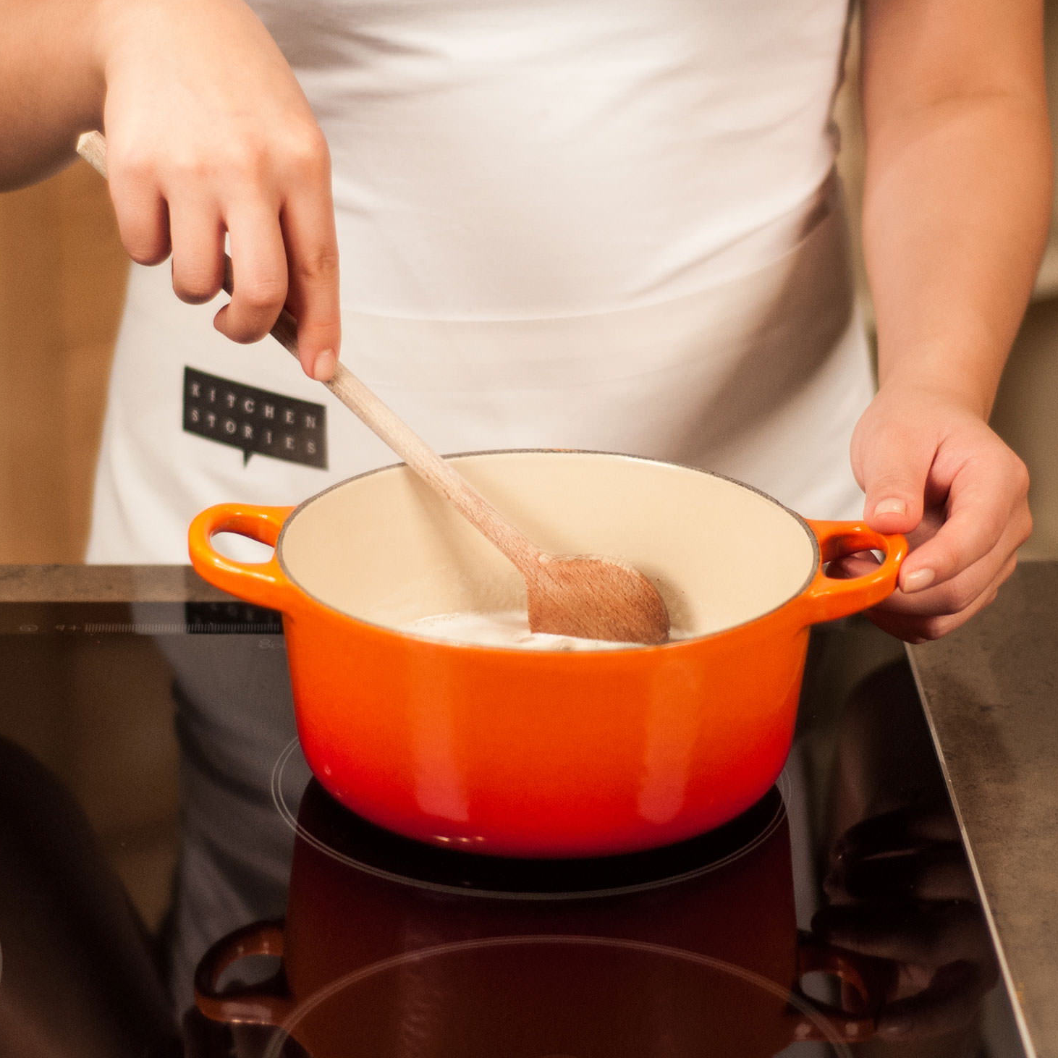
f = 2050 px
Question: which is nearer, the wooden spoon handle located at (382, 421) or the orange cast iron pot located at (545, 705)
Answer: the orange cast iron pot

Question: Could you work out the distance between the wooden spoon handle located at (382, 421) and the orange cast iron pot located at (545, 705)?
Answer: 18.1 cm

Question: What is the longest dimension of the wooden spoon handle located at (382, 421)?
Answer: 25.3 cm

